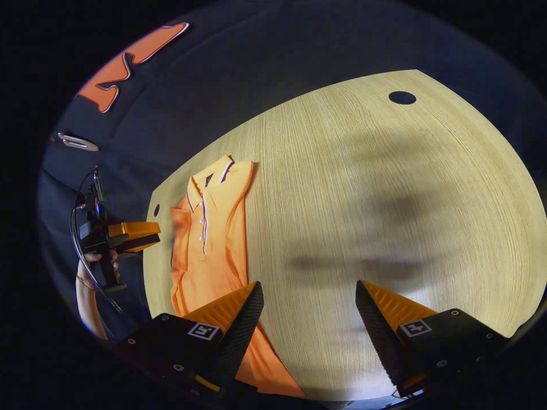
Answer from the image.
The distance of the point at <355, 278> from the shirt at <212, 228> is about 28.0 centimetres.
Measured from the camera, the point at <428, 160> is 17.5 centimetres away.
Taking depth into account, the point at <171, 267> and the point at <417, 242> are 50.5 centimetres apart.
Seen from the camera, the shirt at <212, 228> lies at a depth of 35.3 centimetres.
The photo places the point at <277, 321> at a depth of 21.5 centimetres.
The z-distance from the camera to the point at <318, 347> is 16.7 centimetres.
Comparing the point at <417, 242> and the point at <171, 267>, the smaller distance from the camera belongs to the point at <417, 242>.
